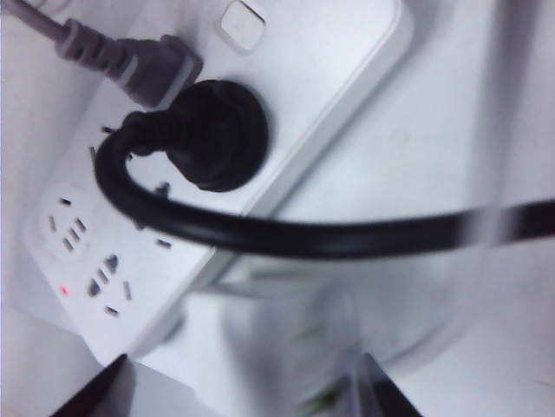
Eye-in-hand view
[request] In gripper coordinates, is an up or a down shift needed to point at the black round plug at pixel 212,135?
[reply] Up
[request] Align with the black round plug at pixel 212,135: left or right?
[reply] Left
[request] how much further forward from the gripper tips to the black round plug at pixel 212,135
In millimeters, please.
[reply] Around 58 millimeters
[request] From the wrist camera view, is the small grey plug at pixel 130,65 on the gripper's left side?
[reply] Yes
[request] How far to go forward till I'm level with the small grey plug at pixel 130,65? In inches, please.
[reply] Around 2.9 inches
